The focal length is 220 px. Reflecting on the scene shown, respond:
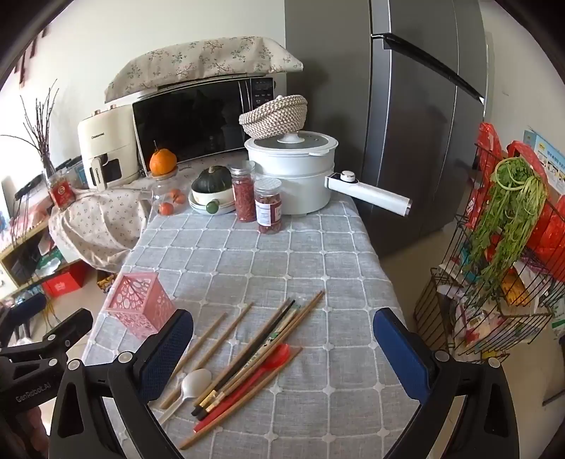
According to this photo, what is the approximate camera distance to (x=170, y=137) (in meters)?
0.531

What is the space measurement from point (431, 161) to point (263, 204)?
63.5 cm

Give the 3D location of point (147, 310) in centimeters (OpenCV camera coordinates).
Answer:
(-18.7, 8.5, 24.7)

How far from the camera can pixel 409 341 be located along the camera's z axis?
0.072 m

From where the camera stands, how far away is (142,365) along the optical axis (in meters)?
0.057

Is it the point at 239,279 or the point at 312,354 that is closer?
the point at 312,354

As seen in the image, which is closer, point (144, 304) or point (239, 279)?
point (144, 304)

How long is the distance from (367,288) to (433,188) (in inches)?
25.36

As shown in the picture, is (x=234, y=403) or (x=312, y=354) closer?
(x=234, y=403)

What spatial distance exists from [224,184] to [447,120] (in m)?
0.800

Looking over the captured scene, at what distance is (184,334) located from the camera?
0.291ft

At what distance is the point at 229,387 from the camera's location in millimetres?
239

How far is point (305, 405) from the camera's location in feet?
0.747

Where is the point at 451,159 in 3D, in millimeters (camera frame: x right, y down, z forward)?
(705, -373, 657)

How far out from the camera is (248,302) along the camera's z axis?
0.364 metres

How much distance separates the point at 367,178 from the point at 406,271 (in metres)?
0.443

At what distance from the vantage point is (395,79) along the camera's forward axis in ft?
1.193
